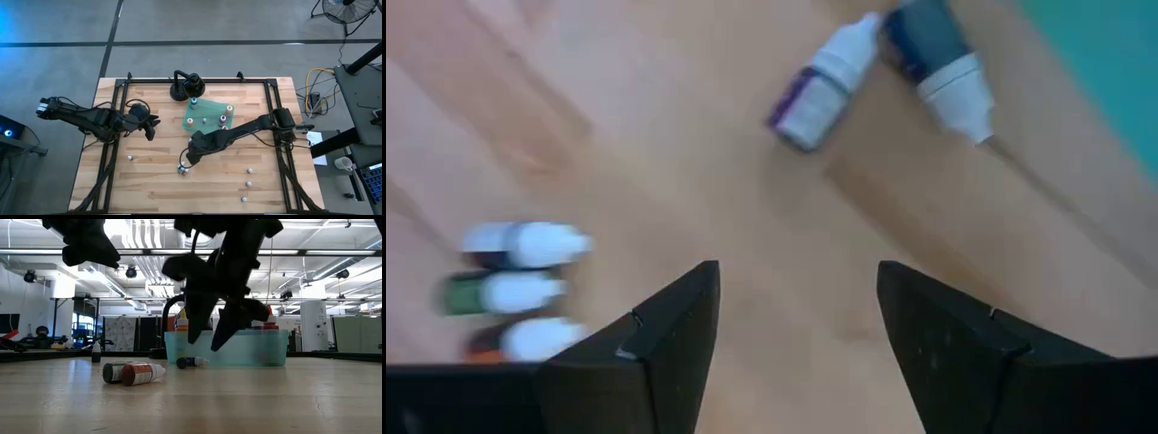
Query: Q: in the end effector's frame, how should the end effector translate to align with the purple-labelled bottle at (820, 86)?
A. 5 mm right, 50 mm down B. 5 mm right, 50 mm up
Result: B. 5 mm right, 50 mm up
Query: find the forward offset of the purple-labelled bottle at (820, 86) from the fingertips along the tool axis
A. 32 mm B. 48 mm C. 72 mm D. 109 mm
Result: A. 32 mm
